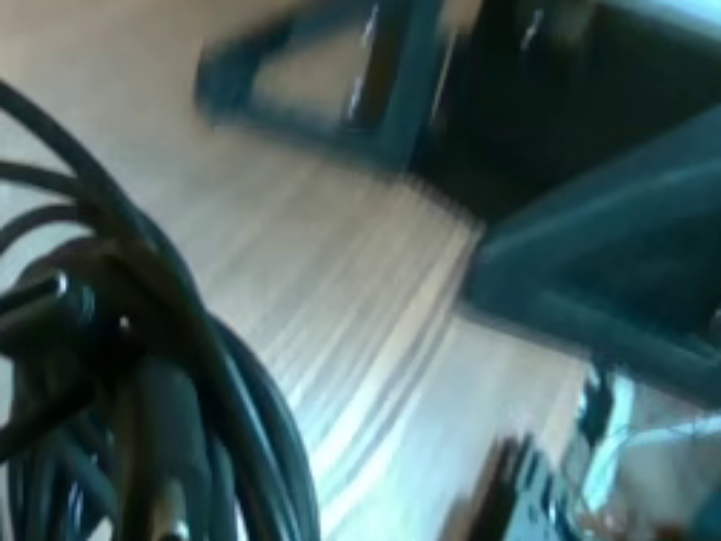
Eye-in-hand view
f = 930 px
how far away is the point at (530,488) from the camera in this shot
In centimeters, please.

About 56.3cm.

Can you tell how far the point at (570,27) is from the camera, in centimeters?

About 21.8cm.

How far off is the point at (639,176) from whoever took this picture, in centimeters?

About 15.7cm.

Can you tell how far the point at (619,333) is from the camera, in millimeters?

About 170mm.

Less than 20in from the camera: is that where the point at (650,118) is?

Yes.

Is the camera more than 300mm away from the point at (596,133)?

No.

